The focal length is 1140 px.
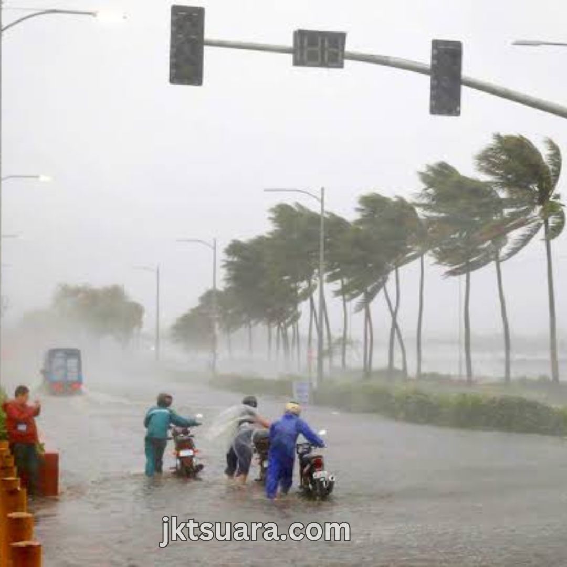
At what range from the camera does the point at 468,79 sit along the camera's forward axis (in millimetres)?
15914

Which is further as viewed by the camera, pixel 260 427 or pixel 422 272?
pixel 422 272

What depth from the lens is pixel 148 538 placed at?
1303 cm

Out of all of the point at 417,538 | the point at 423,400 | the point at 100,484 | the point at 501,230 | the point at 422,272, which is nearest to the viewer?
the point at 417,538

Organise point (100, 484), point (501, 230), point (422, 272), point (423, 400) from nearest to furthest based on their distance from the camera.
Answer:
1. point (100, 484)
2. point (423, 400)
3. point (501, 230)
4. point (422, 272)

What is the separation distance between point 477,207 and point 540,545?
120 feet

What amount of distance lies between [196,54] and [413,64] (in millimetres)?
3384

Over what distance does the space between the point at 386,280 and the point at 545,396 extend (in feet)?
67.5

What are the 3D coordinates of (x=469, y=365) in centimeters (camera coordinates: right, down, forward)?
(857, 376, 5228)

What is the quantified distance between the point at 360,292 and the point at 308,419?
25.0m

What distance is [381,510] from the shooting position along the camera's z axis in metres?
15.5

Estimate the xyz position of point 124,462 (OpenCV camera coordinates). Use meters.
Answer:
(-3.19, 3.58, 22.72)

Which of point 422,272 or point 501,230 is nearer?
point 501,230

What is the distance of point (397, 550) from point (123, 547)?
295 cm

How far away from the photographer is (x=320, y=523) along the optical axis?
14.2 meters

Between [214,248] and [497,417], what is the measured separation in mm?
43100

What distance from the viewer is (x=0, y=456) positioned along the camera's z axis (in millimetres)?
14336

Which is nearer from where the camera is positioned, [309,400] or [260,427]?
[260,427]

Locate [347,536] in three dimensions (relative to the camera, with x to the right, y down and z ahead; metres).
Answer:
(0.74, 2.92, 13.10)

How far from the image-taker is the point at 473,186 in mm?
48500

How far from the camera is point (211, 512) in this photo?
15.1m

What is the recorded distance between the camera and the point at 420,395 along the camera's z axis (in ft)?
120

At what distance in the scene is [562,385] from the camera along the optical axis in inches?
1983
